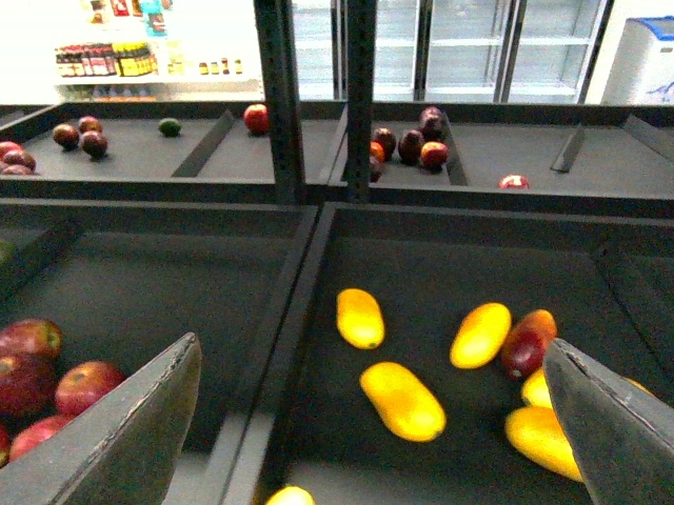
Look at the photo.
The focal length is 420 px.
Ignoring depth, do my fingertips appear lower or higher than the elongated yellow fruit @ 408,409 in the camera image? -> In the camera image, the fingertips appear higher than the elongated yellow fruit @ 408,409.
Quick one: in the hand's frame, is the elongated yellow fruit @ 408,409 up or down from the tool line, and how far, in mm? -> Move 324 mm down.
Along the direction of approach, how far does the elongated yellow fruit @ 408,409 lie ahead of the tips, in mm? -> Roughly 254 mm.
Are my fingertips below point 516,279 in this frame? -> Yes.
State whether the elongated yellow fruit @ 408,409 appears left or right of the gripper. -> From what I can see, right.
